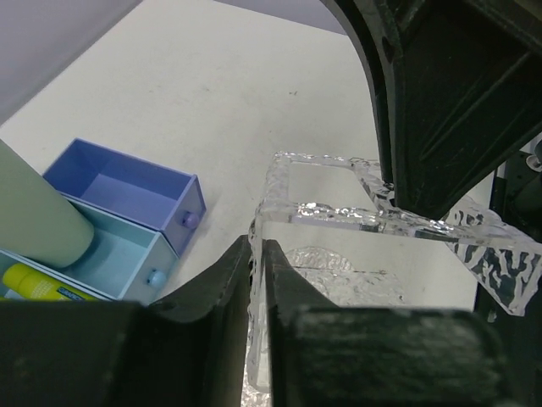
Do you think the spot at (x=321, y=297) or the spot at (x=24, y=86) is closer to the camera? The spot at (x=321, y=297).
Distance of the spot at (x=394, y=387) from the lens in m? ~0.029 m.
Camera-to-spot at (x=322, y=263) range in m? ~0.397 m.
